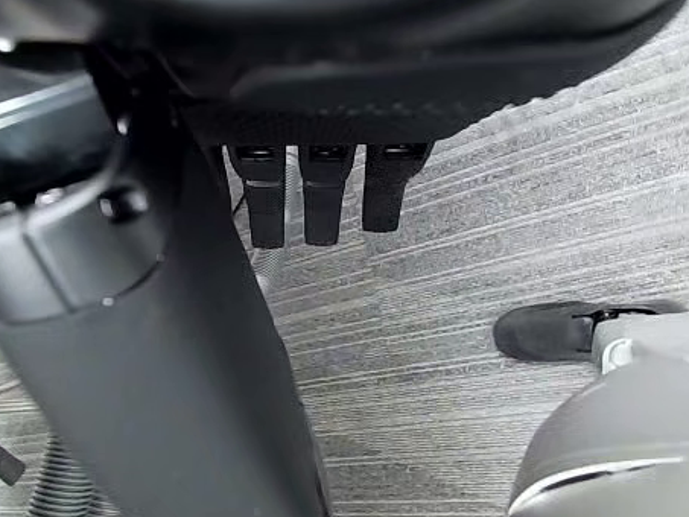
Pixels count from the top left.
**Question:** What is the distance between the camera and the point at (209,140)?
(A) 16.9 cm
(B) 8.0 cm
(C) 3.8 cm
(D) 1.8 cm
**Answer:** B

**Question:** From the camera, how far is the point at (501,263)?
(A) 61.6 cm
(B) 15.8 cm
(C) 31.2 cm
(D) 8.0 cm
**Answer:** A

**Question:** Between the point at (583,126) and the point at (663,420), what's the distance?
(A) 57.5 cm
(B) 28.5 cm
**Answer:** A

**Question:** From the camera's point of view, is the point at (169,511) more than 3 cm away?
(A) Yes
(B) No
**Answer:** A

**Question:** Which is at less depth: the point at (583,126) or the point at (663,420)?
(A) the point at (583,126)
(B) the point at (663,420)
**Answer:** B

**Question:** Give the 3D distance separating the point at (209,140) and the point at (169,511).
(A) 6.0 cm
(B) 12.9 cm
**Answer:** A

**Question:** camera to the point at (660,482) distance pls
(A) 5.3 cm
(B) 8.2 cm
**Answer:** B

**Question:** Any idea how far the point at (638,440) is from the point at (660,482)?
**Answer:** 1.3 cm

